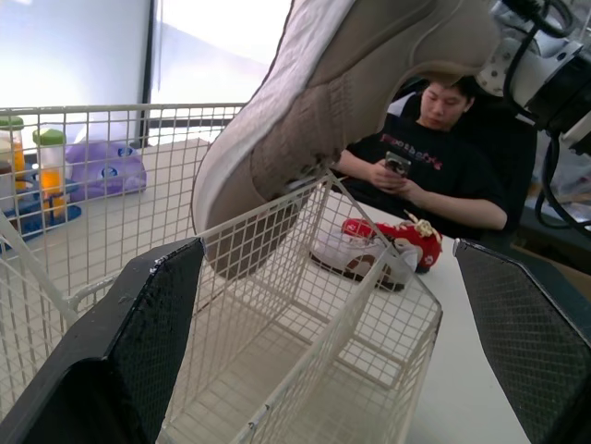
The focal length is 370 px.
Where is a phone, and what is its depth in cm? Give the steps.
Pixel: (398, 165)
Opposite edges: (385, 158), (409, 169)
Size in the image = sqrt((409 - 385)^2 + (169 - 158)^2) = 26 px
Real size ≈ 7.2 cm
Distance = focal length * real size / size in the image = 370 * 7.2 / 26 = 102.5 cm
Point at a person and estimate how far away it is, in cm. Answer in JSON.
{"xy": [434, 157], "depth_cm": 119.5}
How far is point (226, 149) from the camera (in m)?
0.25
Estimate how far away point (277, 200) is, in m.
0.26
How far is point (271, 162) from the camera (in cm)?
24.2
